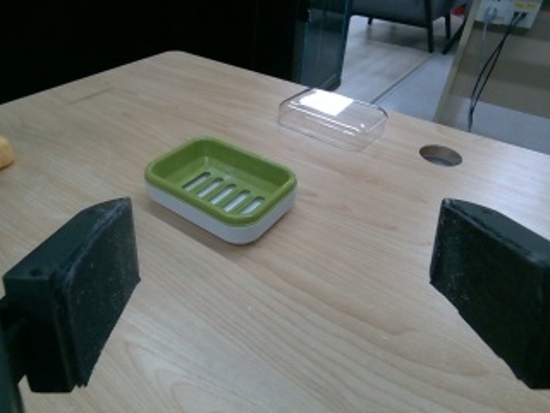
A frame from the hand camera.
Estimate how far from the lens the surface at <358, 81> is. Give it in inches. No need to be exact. 93 inches
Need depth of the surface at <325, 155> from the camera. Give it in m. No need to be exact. 0.45 meters
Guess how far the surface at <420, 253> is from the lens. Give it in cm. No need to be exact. 33 centimeters
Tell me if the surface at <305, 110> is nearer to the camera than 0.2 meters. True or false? False
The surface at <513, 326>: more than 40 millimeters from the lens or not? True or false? True
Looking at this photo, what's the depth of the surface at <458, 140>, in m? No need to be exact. 0.49 meters
